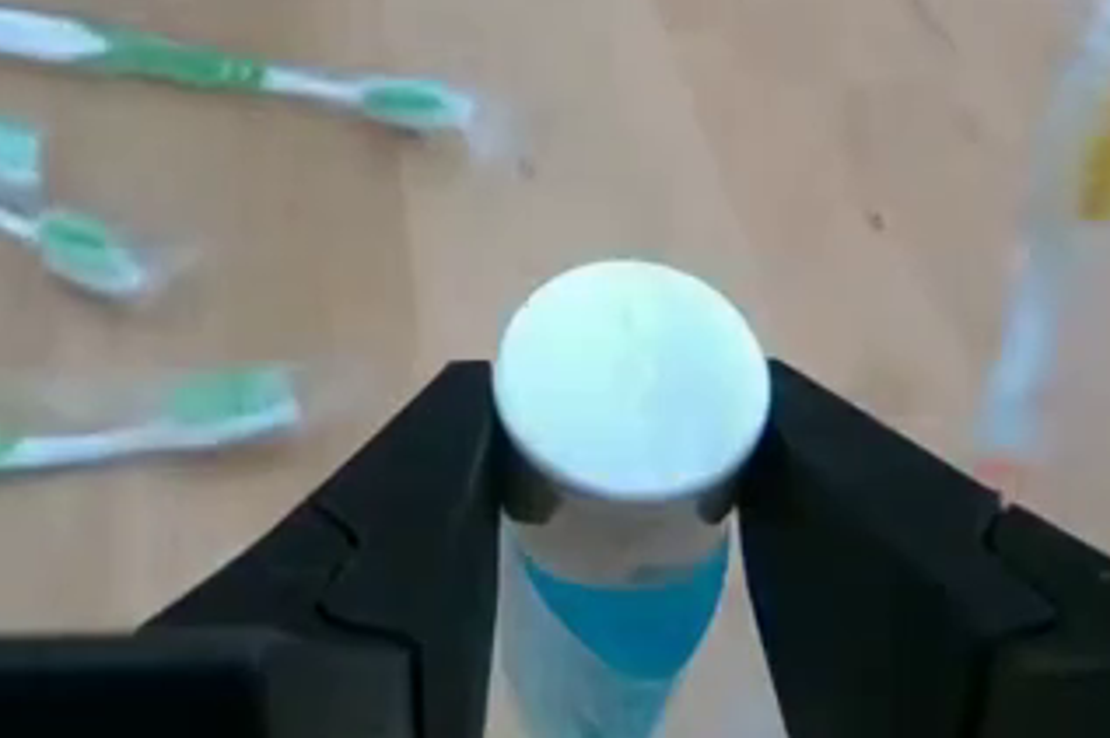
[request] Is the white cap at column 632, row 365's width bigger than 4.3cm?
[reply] no
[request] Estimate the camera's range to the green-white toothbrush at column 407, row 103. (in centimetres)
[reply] The distance between the lens and the green-white toothbrush at column 407, row 103 is 33.1cm.
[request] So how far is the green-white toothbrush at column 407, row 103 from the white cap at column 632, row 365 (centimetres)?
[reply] The Euclidean distance from the green-white toothbrush at column 407, row 103 to the white cap at column 632, row 365 measures 24.8cm.
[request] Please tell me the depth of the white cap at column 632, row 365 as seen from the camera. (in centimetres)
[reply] The depth of the white cap at column 632, row 365 is 9.0cm.
